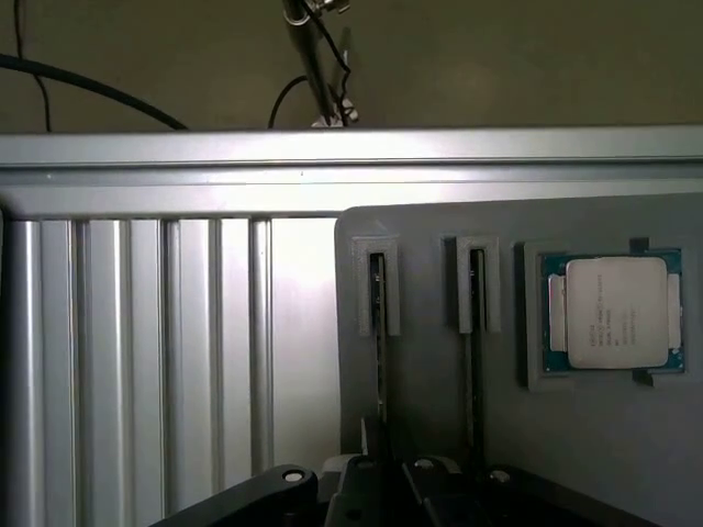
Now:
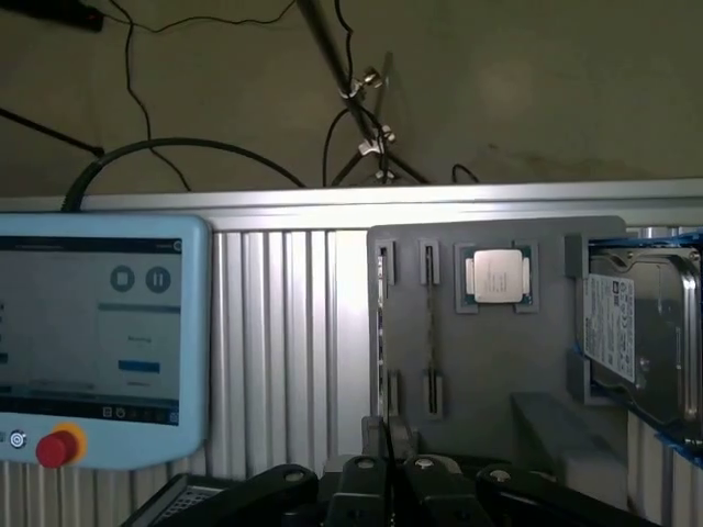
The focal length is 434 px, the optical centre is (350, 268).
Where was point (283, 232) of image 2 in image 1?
[163, 220]
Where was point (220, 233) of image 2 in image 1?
[28, 220]
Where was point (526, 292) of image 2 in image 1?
[675, 346]
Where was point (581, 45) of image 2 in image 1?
[560, 30]
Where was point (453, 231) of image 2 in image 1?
[515, 218]
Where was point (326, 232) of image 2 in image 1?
[252, 220]
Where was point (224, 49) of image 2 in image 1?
[146, 14]
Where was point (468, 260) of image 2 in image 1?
[554, 280]
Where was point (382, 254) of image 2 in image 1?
[375, 266]
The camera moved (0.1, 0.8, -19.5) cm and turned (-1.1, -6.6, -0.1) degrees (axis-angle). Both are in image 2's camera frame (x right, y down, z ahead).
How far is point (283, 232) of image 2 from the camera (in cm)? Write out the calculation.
Same point in image 1: (163, 220)
Lens distortion: small
Without the rotation = (163, 220) rotated by (1.1, 6.6, 0.1) degrees = (219, 213)
Shift in x = 219 − 283 = -64 px
Pixels from centre = 219 − 350 = -131 px
Depth = (focal length × move right − pixels from centre × move ahead) ÷ shift = (434 × 0.1 − (-131) × (-19.5)) ÷ (-64) = (43.4 − 2554.5) ÷ (-64) = -2511.1 ÷ (-64) = 39.2 cm
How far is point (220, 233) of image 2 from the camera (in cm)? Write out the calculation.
Same point in image 1: (28, 220)
Lens distortion: small
Without the rotation = (28, 220) rotated by (1.1, 6.6, 0.1) degrees = (99, 215)
Shift in x = 99 − 220 = -121 px
Pixels from centre = 99 − 350 = -251 px
Depth = (focal length × move right − pixels from centre × move ahead) ÷ shift = (434 × 0.1 − (-251) × (-19.5)) ÷ (-121) = (43.4 − 4894.5) ÷ (-121) = -4851.1 ÷ (-121) = 40.1 cm
